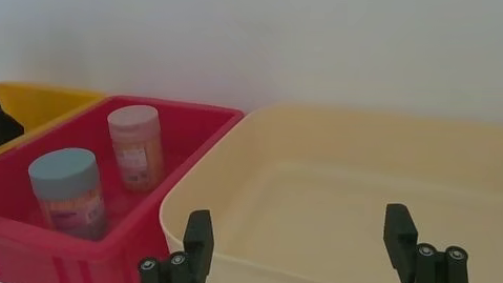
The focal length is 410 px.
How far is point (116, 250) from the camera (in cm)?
26.7
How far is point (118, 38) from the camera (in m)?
0.501
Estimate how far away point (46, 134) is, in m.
0.406
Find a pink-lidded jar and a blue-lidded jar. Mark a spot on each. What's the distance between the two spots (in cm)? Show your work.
Pink-lidded jar: at (134, 125), depth ≈ 39.9 cm
Blue-lidded jar: at (64, 175), depth ≈ 31.3 cm
Offset in the image plane ≈ 4.5 cm
Depth offset = 39.9 − 31.3 = 8.6 cm
Straight-line distance = √(offset in the image plane² + depth offset²) = √(4.5² + 8.6²) = 9.7 cm
